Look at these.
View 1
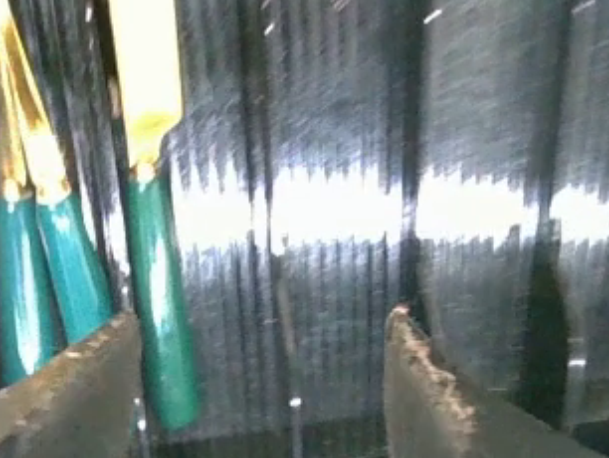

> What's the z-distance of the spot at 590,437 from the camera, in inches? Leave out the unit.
11.0
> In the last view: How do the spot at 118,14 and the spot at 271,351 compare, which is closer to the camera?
spot at 118,14
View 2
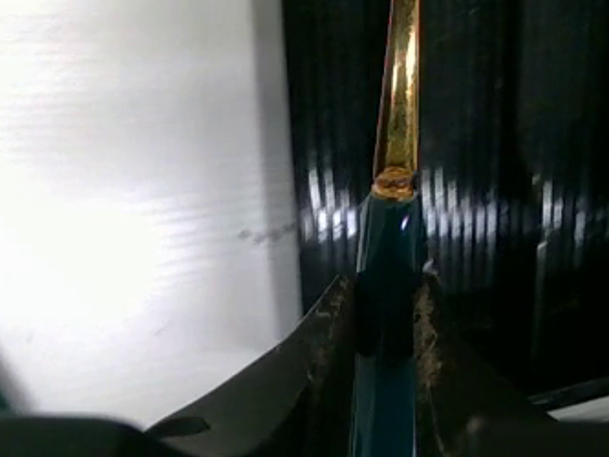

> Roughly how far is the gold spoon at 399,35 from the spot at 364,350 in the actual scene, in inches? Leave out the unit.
2.4
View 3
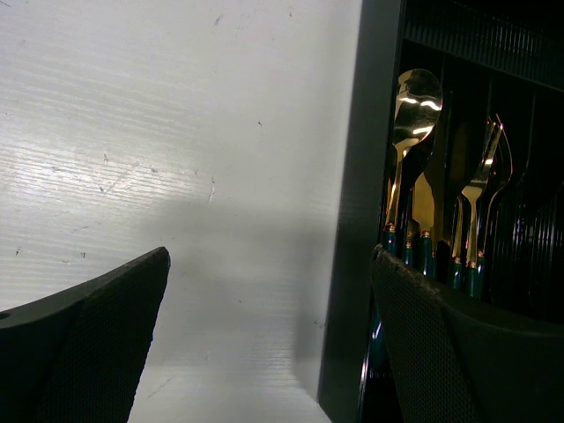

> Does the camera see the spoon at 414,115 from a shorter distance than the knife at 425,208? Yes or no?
yes
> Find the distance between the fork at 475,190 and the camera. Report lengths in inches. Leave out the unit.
10.3
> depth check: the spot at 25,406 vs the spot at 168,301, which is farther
spot at 168,301
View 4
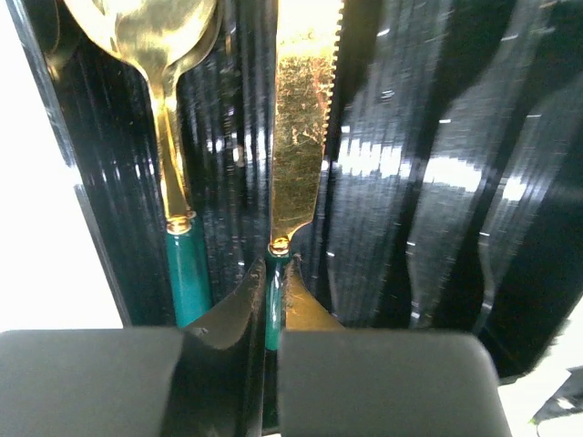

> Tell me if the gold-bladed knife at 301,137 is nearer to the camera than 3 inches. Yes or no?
no
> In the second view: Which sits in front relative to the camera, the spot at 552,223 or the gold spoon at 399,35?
gold spoon at 399,35
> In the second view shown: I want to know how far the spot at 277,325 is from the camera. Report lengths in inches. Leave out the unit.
10.6
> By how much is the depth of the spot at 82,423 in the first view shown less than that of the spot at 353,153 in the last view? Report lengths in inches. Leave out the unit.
1.9
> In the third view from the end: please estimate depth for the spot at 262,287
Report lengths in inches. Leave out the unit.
10.3
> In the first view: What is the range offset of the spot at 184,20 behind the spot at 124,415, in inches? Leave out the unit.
2.6
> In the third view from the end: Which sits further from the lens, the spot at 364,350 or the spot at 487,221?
spot at 487,221
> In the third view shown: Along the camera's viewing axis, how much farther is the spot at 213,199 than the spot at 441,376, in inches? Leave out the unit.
5.4
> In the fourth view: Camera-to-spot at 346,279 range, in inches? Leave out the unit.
7.9
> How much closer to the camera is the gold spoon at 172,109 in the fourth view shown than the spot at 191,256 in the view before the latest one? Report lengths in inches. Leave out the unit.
3.8
